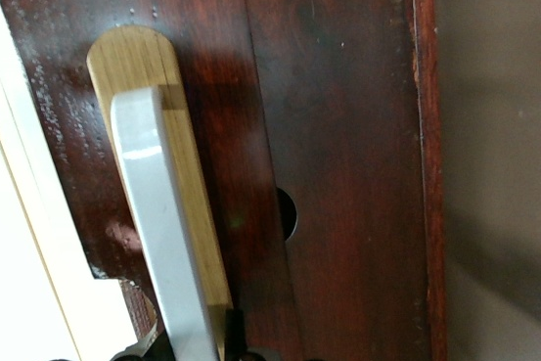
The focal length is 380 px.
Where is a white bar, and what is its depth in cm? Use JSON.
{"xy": [142, 144], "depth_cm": 10.3}
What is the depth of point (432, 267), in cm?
24.8
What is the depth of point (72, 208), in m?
0.142
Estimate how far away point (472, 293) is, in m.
0.224
